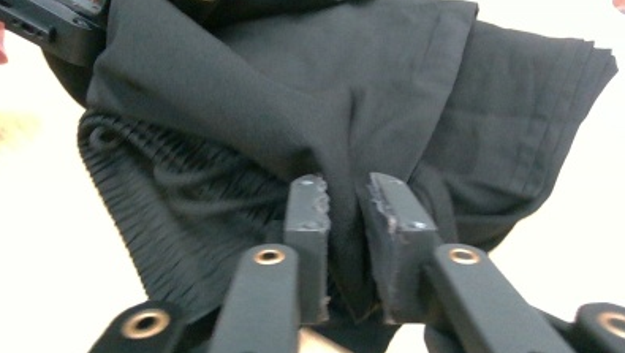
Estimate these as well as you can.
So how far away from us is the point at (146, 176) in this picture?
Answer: 17 cm from the camera.
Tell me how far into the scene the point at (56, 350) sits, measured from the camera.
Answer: Maybe 16 cm.
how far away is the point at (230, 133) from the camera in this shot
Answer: The point at (230, 133) sits about 14 cm away.
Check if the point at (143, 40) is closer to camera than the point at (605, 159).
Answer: Yes.
